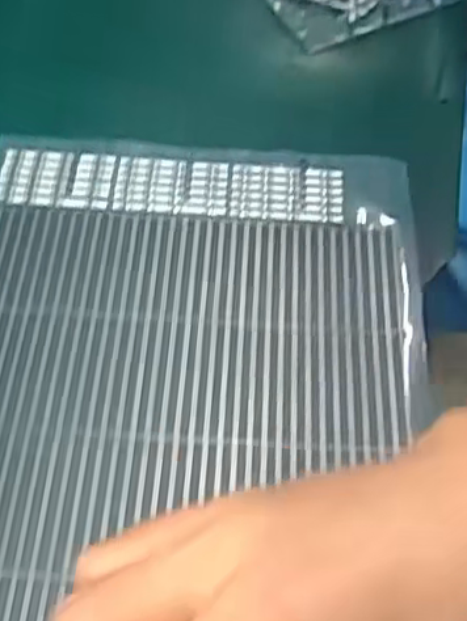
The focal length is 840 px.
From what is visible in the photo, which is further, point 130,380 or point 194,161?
point 194,161

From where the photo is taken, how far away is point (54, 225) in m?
0.437

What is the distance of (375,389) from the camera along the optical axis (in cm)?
39.4

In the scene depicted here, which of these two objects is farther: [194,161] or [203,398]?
[194,161]

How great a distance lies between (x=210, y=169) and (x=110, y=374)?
136 millimetres

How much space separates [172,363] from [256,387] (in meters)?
0.041

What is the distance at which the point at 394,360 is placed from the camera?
407mm

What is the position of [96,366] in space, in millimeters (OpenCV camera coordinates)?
(-64, 26, 396)

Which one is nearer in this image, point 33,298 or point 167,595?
point 167,595

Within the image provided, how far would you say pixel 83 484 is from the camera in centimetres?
36.4

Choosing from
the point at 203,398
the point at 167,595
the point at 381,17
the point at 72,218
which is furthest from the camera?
the point at 381,17

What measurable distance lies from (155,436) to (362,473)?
120 millimetres

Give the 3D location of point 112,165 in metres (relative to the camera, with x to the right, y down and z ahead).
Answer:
(-0.067, -0.080, 0.460)

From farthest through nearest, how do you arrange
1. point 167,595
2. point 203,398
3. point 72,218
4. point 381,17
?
point 381,17, point 72,218, point 203,398, point 167,595

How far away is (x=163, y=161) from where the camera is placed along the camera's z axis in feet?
1.521

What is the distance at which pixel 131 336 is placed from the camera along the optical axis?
406 millimetres

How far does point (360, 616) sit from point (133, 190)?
0.274 meters

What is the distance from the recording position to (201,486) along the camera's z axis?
368mm

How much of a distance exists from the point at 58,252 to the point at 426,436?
0.718 ft

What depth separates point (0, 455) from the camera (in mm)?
369

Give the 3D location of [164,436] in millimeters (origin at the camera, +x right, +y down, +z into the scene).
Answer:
(-31, 56, 379)

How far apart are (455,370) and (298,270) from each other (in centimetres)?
94.3

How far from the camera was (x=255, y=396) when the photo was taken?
390 mm
